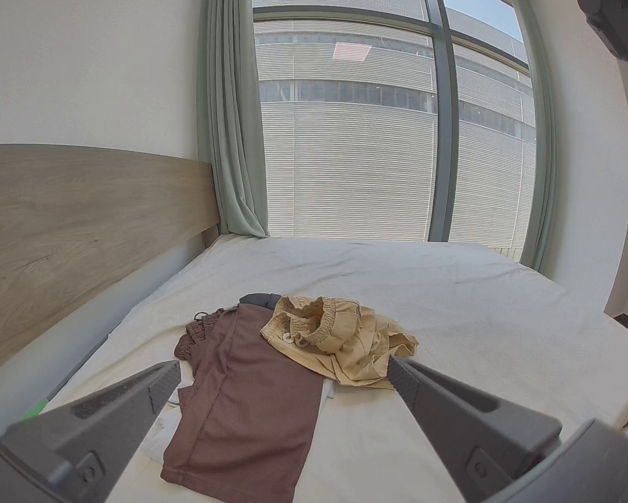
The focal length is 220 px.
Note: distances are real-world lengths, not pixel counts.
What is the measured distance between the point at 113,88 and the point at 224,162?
772 millimetres

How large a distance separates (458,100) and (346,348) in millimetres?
1876

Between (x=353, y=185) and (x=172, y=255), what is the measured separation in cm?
121.8

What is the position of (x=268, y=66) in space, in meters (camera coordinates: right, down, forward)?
(-0.269, -1.256, 1.238)

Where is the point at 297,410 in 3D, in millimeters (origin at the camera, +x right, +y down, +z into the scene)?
(-19, 259, 320)

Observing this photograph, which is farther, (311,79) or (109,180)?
(311,79)

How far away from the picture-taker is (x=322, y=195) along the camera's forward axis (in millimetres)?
1529

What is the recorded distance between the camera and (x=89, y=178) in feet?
1.266

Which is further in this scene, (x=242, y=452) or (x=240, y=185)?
(x=240, y=185)

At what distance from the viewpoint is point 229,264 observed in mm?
914

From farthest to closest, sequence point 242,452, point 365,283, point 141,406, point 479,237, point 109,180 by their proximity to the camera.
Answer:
point 479,237 → point 365,283 → point 109,180 → point 242,452 → point 141,406

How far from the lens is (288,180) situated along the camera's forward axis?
1.466 m

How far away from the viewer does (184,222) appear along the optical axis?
3.022ft

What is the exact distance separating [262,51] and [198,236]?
4.393ft

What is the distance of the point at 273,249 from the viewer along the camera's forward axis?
1185 millimetres

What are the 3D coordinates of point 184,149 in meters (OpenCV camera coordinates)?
(-0.650, -0.530, 0.971)

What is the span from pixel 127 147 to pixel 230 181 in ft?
2.324

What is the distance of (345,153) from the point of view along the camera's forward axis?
4.823ft

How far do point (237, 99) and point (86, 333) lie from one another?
4.497 ft

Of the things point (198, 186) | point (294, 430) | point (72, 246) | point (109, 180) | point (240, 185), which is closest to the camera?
point (294, 430)

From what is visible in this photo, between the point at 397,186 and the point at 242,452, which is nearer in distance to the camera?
the point at 242,452

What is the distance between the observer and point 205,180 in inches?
46.08

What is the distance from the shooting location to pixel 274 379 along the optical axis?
359 mm
